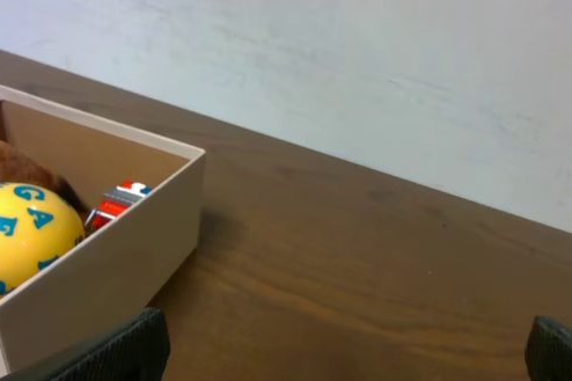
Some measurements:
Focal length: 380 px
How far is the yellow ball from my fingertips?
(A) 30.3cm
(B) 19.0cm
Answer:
B
